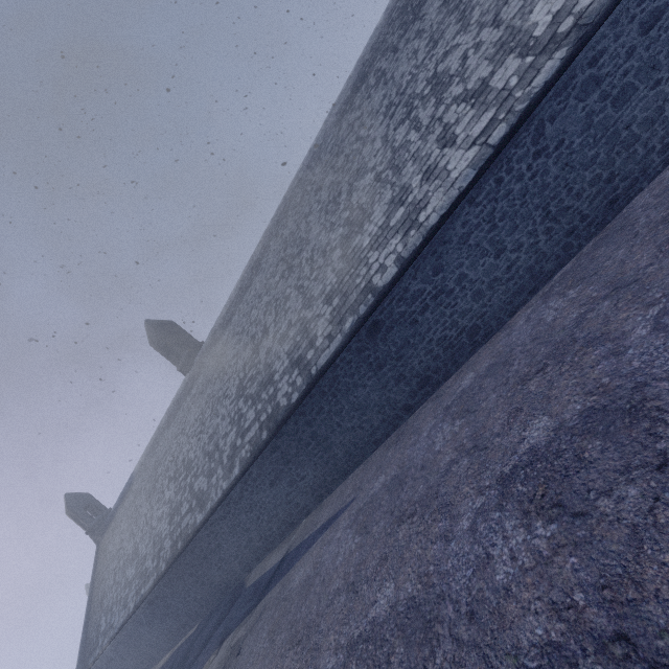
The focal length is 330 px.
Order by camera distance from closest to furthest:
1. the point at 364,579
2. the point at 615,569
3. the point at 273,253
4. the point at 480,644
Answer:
1. the point at 615,569
2. the point at 480,644
3. the point at 364,579
4. the point at 273,253

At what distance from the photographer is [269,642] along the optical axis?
748 centimetres

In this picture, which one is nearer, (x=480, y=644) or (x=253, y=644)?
(x=480, y=644)

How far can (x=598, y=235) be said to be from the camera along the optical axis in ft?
23.2

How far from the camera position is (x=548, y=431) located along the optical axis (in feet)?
14.4

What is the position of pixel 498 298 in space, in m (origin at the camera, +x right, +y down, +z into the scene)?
(3.95, -0.87, 8.08)

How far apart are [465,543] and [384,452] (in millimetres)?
5296

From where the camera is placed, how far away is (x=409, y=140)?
929cm

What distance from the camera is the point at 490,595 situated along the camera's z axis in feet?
11.4

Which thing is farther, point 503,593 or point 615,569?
point 503,593

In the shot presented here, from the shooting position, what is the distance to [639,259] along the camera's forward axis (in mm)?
5230

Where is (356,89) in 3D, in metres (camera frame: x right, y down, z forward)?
(0.84, -9.19, 12.54)

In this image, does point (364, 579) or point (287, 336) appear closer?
point (364, 579)

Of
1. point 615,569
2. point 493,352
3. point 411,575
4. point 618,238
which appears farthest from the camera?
point 493,352

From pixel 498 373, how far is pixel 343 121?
11137 millimetres

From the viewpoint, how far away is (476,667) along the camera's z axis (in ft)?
10.2

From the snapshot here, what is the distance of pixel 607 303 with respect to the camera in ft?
16.9

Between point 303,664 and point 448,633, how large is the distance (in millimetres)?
3583

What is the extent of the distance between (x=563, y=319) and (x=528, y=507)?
3629mm

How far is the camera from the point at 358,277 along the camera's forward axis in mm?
9562

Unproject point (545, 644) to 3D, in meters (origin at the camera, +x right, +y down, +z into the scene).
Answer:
(1.72, 2.54, 2.74)

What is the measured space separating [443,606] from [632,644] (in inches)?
82.2

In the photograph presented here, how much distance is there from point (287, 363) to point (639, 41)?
10.9 metres
